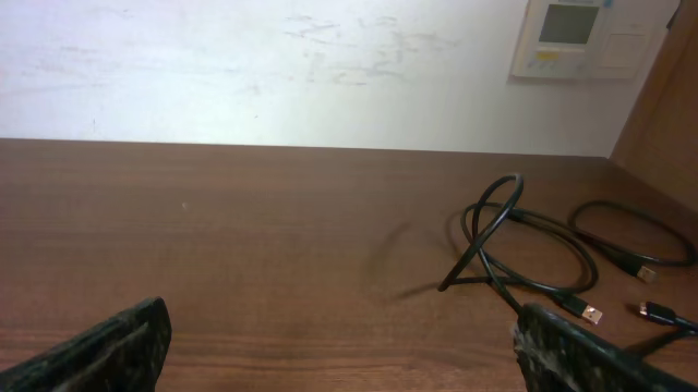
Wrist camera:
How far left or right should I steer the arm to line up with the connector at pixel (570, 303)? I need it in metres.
Close to 0.209 m right.
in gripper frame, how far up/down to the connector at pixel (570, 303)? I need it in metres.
You'd move 0.158 m down.
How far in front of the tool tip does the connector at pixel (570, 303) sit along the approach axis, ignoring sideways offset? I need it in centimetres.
Around 18.6 cm to go.
